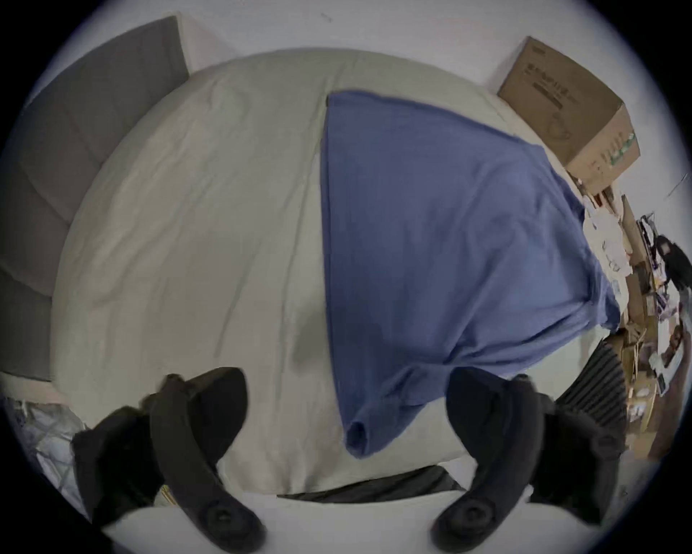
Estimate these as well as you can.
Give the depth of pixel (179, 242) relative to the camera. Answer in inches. Roughly 5.6in from the viewpoint.
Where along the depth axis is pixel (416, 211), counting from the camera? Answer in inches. Maybe 6.9in.
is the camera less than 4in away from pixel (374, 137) no
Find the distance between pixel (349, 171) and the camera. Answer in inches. It's 7.2in away.
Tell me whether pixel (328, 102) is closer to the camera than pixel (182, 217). no
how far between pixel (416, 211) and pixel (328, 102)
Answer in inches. Best guess: 9.0in.
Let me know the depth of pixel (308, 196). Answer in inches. Roughly 6.6in from the viewpoint.
